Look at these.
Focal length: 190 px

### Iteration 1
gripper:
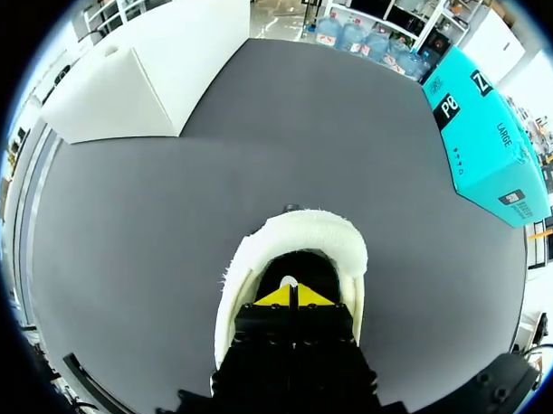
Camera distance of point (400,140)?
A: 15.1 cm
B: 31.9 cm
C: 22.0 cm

C

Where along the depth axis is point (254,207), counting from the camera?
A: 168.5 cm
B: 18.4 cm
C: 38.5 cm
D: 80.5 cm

B

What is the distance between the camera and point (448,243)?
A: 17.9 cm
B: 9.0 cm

A

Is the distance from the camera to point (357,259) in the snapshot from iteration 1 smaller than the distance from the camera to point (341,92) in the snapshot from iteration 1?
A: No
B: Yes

B


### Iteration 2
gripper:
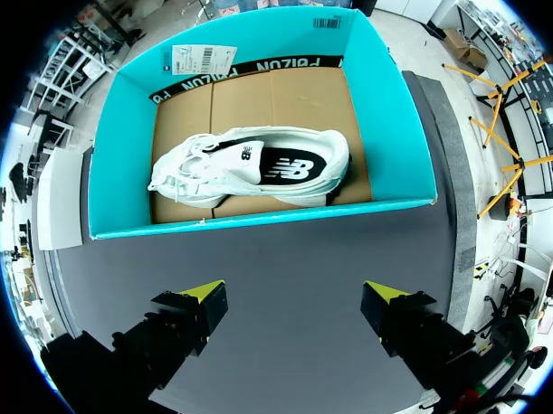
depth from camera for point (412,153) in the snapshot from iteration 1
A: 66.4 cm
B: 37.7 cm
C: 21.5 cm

C


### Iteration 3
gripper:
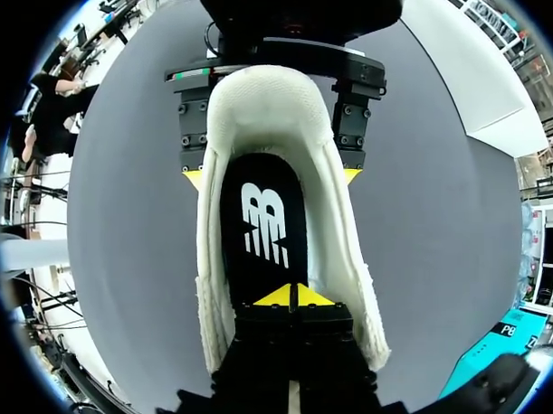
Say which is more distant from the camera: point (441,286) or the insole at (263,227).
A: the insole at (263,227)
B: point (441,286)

B

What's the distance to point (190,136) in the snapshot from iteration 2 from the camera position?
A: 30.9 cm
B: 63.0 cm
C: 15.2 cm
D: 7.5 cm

A


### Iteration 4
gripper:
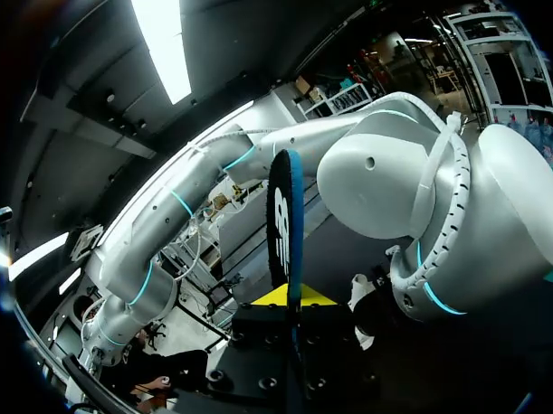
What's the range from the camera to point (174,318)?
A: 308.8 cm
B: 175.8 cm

A

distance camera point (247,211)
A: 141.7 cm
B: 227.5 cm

B

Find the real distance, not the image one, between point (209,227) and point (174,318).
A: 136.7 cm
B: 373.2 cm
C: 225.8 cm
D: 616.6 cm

C

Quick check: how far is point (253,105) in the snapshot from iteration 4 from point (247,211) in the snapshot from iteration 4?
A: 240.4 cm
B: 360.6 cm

B

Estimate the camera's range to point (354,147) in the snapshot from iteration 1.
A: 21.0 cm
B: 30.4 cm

A

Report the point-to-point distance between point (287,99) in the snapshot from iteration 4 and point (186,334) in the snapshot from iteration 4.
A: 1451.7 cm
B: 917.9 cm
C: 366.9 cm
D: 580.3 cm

D

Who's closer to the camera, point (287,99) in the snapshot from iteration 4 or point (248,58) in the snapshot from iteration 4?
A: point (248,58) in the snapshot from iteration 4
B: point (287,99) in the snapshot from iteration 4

A

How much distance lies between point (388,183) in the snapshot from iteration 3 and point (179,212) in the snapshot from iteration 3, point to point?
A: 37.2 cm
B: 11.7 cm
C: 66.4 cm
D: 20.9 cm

D

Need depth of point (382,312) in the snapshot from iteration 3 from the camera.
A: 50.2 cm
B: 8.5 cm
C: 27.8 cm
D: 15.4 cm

D

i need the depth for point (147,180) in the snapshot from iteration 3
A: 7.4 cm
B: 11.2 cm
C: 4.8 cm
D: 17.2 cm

D

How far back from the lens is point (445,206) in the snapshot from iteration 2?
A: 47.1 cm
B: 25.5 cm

B

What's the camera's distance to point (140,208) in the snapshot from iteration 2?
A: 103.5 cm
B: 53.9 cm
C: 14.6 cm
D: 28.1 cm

D

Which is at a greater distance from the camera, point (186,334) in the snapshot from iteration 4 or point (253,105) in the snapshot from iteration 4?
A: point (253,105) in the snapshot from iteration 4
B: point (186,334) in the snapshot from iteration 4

A

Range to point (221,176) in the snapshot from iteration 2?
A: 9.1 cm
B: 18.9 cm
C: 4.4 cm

B

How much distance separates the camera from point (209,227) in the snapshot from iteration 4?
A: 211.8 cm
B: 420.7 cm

B

